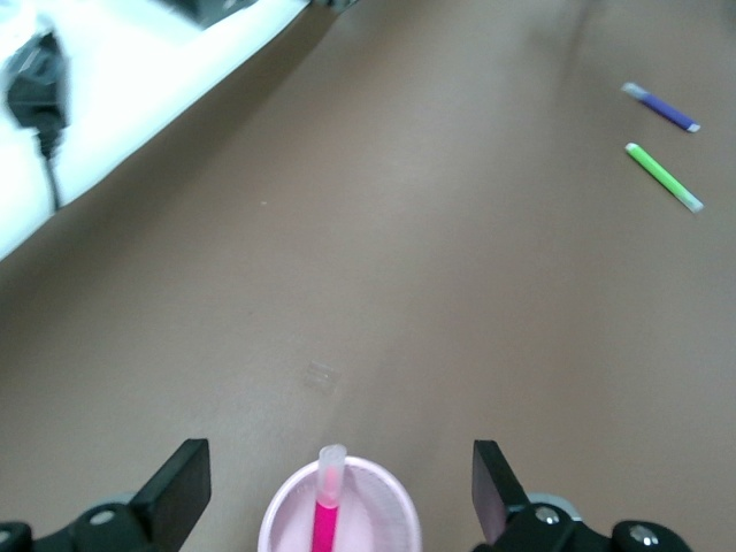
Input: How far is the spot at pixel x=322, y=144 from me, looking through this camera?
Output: 52.9 cm
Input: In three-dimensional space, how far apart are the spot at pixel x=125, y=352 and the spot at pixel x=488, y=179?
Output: 44.0 cm
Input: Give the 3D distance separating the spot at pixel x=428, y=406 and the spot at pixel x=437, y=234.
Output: 19.5 cm
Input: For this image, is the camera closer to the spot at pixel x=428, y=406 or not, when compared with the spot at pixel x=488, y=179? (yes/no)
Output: yes
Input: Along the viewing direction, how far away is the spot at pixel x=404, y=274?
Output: 45.6 cm
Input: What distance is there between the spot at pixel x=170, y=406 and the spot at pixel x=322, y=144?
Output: 33.4 cm
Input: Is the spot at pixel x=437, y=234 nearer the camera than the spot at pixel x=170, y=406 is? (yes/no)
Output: no
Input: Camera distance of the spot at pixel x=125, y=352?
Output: 35.6 cm
